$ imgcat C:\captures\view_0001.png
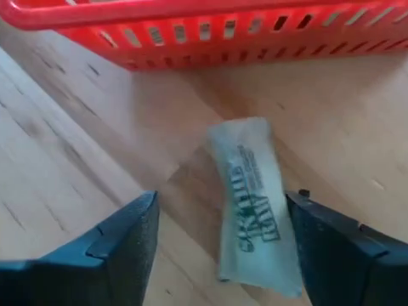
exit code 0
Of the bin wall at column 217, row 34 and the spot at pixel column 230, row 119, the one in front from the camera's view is the bin wall at column 217, row 34.
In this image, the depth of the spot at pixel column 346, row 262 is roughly 6.7 centimeters.
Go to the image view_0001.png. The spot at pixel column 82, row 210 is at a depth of 11.3 centimeters.
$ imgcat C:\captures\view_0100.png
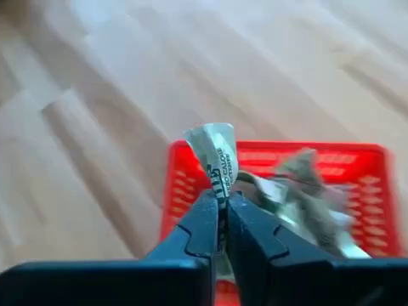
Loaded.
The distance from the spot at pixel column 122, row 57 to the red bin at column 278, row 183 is 22.0 centimeters.
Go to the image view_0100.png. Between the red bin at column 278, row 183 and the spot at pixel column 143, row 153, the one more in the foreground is the red bin at column 278, row 183.
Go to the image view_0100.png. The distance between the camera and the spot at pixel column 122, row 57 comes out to 30.4 centimeters.
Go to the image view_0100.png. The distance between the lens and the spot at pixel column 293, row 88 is 26.9 centimeters.
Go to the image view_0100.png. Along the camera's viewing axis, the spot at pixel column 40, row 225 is 25.6 centimeters out.
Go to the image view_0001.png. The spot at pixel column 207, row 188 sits 11.2 centimeters from the camera.
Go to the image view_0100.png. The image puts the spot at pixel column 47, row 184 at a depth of 26.8 centimeters.
